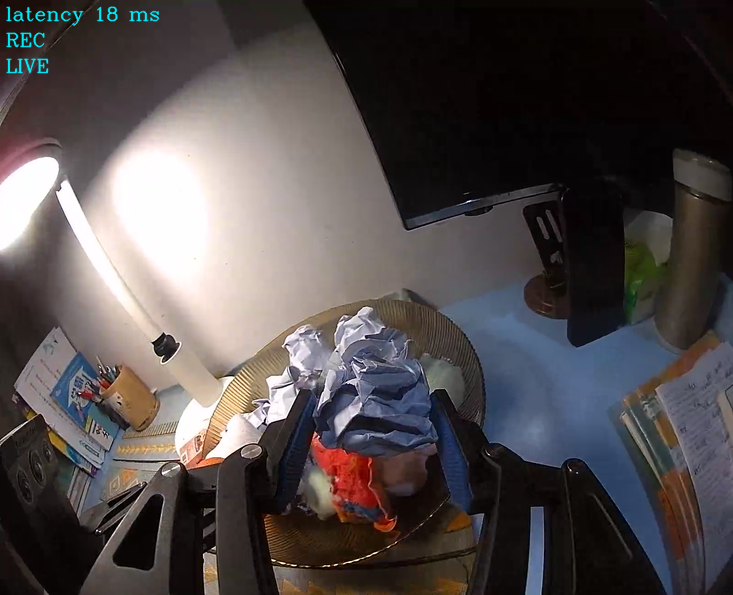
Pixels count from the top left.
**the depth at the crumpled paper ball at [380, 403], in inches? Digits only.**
4.1

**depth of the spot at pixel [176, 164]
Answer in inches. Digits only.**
9.5

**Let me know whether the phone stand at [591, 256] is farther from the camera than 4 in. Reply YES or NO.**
YES

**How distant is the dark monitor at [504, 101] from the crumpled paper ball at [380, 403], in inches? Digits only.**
8.1

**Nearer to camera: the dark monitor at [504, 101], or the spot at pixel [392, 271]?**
dark monitor at [504, 101]

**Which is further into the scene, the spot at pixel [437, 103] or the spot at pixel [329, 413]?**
spot at pixel [437, 103]

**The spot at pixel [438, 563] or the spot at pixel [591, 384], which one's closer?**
spot at pixel [438, 563]

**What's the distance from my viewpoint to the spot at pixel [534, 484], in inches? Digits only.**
2.4

